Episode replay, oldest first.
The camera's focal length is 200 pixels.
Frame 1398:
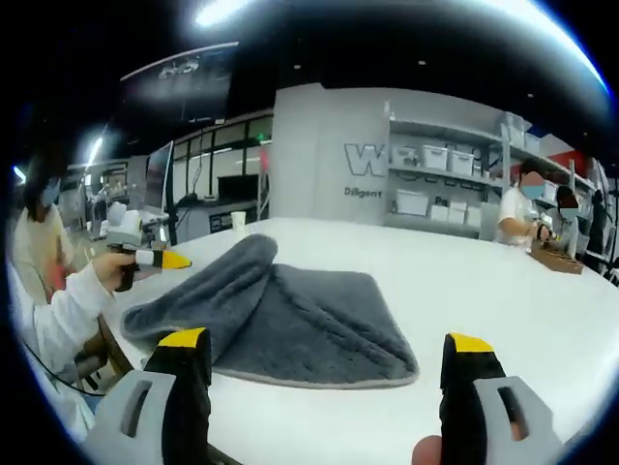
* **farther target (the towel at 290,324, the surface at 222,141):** The surface at 222,141
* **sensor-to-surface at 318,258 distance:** 0.6 m
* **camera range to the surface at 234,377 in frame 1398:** 0.2 m
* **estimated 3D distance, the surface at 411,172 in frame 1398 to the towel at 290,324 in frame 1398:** 2.8 m
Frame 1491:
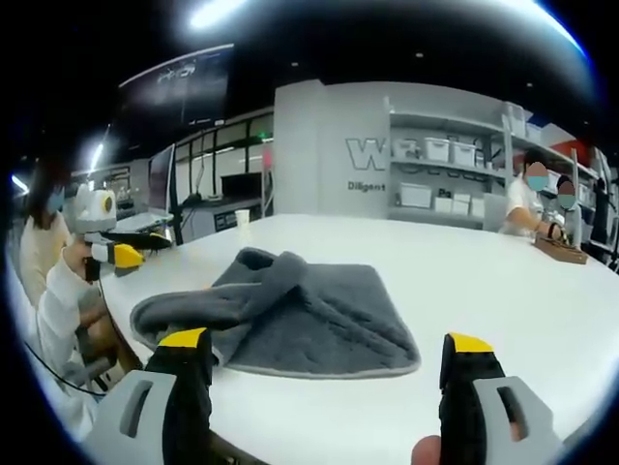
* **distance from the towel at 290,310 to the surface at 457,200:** 2.5 m
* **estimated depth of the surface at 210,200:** 2.8 m
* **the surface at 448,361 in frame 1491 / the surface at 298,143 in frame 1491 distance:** 3.1 m
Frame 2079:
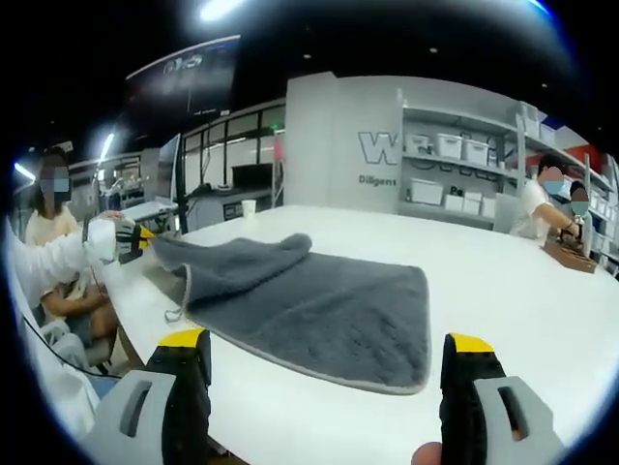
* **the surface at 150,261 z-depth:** 0.4 m
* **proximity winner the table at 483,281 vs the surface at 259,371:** The surface at 259,371
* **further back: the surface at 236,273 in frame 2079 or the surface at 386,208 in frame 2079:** The surface at 386,208 in frame 2079
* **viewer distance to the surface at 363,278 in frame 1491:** 0.4 m
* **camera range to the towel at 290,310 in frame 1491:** 0.3 m
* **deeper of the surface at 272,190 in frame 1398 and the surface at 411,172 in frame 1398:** The surface at 272,190 in frame 1398
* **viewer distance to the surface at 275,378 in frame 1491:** 0.2 m
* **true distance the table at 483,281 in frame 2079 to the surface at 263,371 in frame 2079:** 0.5 m
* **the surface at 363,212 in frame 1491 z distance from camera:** 2.9 m
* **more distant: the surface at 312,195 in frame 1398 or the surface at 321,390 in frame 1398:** The surface at 312,195 in frame 1398
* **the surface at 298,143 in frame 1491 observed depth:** 2.7 m
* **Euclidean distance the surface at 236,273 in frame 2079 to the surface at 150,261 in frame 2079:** 0.3 m
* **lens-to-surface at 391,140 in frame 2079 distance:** 2.4 m
